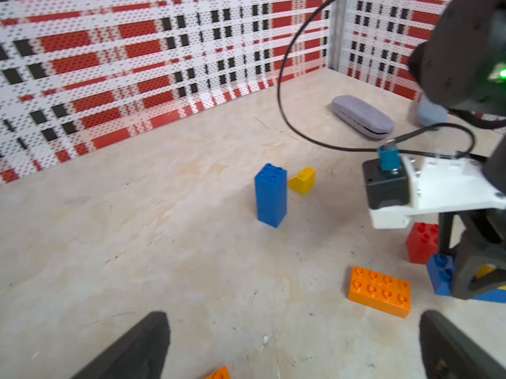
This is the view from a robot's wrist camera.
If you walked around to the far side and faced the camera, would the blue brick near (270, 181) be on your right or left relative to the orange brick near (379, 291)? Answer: Right
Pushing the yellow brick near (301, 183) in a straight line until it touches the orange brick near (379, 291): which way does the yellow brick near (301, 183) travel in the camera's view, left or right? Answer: Right
